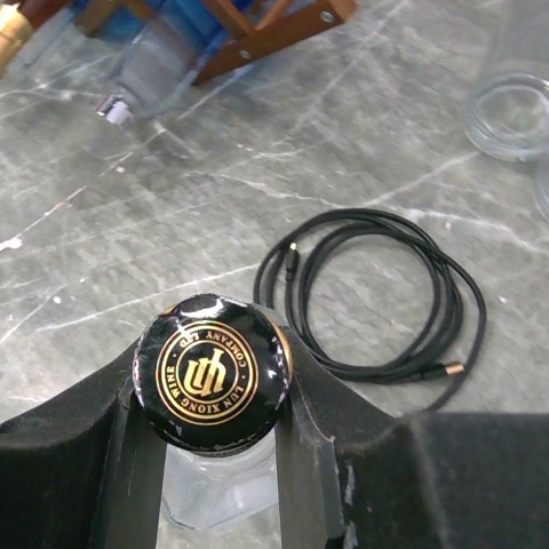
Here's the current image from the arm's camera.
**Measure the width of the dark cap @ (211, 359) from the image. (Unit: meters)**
0.031 meters

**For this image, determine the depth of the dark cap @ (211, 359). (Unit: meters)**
0.093 meters

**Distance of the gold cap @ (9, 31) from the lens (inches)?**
15.1 inches

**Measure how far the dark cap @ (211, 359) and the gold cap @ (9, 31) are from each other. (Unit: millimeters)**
394 millimeters

